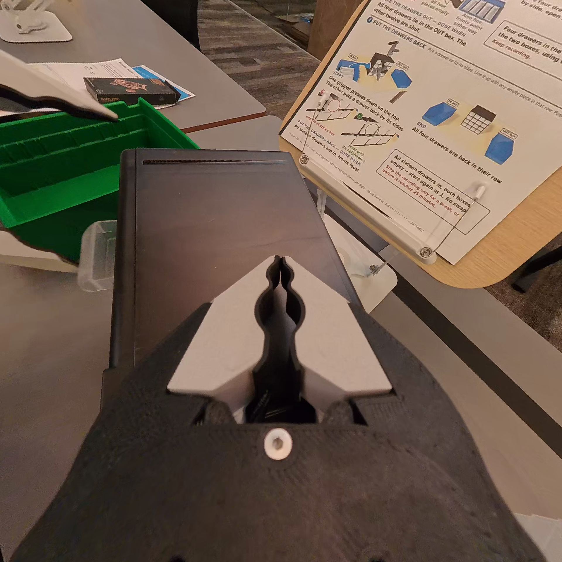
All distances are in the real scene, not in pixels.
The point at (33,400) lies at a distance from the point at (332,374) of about 39.1 cm.
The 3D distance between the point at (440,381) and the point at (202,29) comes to 397.3 cm.
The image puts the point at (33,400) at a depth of 27.9 cm.
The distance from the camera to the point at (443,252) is 26.9 cm.
